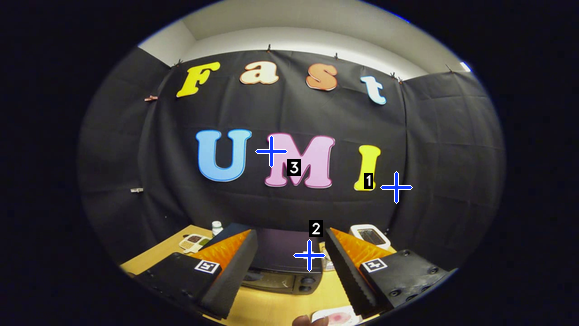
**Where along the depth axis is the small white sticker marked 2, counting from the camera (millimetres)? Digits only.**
349

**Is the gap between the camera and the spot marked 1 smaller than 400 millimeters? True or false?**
False

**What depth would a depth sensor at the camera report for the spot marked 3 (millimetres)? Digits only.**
789

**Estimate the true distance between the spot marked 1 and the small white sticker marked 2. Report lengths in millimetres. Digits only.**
856

